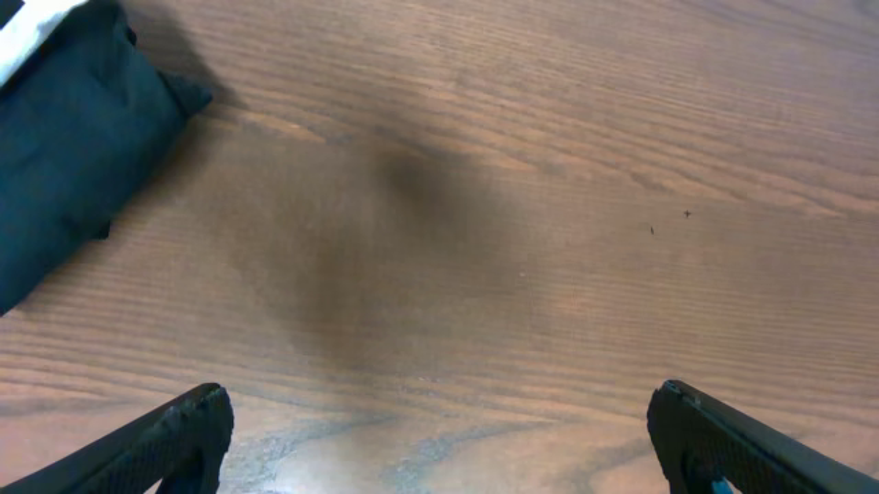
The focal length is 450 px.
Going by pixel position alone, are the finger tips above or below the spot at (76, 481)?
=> Above.
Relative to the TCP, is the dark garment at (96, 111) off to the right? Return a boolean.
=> False
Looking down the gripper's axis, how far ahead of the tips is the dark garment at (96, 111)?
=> Around 5.8in.
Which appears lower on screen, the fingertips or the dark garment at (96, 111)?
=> The fingertips.
